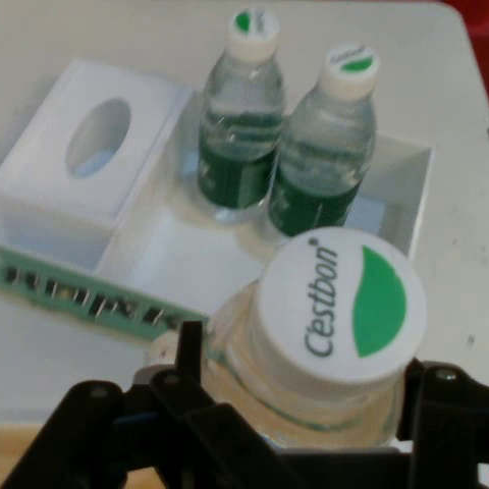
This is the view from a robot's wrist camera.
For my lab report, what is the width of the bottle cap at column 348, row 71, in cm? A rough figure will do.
3 centimetres
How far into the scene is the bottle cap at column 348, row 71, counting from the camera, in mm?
352 millimetres
